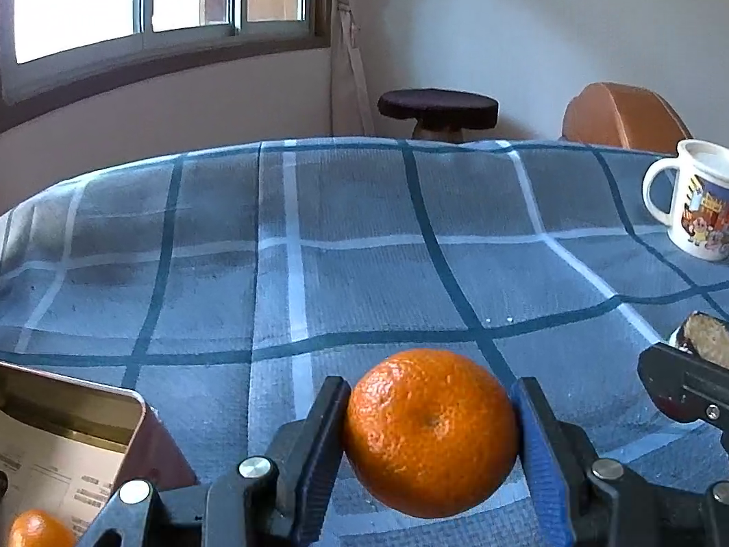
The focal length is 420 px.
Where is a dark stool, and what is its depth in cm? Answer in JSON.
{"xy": [437, 110], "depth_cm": 188.7}
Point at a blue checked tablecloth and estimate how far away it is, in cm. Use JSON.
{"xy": [353, 251], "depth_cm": 29.8}
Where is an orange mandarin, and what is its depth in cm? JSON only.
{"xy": [431, 433], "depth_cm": 9.3}
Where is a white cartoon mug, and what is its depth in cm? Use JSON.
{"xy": [706, 199], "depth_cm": 31.6}
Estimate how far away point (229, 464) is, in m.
0.16
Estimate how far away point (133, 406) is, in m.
0.13
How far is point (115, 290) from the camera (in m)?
0.24
